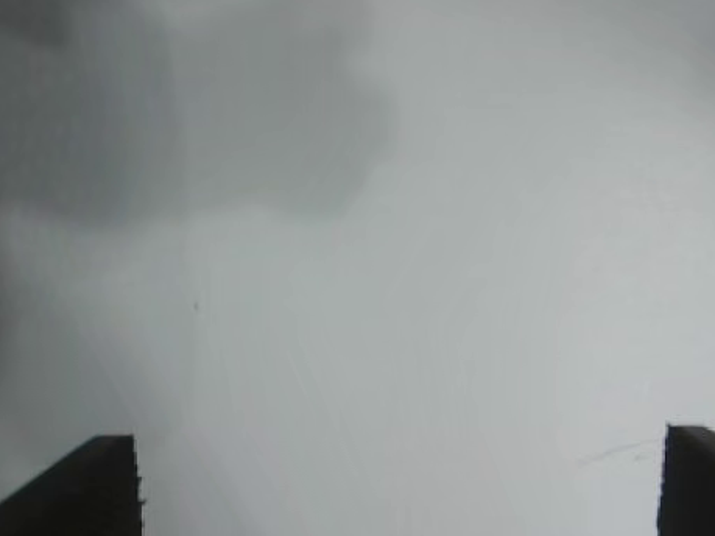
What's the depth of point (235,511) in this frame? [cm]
It's 31.7 centimeters away.
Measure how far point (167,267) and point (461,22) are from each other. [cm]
Roughly 13.7 centimeters.
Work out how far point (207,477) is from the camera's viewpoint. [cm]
I'd say 31.5 centimeters.
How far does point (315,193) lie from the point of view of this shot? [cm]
28.9 centimeters or so.
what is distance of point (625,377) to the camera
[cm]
It's roughly 30.0 centimeters from the lens.
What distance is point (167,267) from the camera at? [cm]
Looks like 29.8 centimeters.
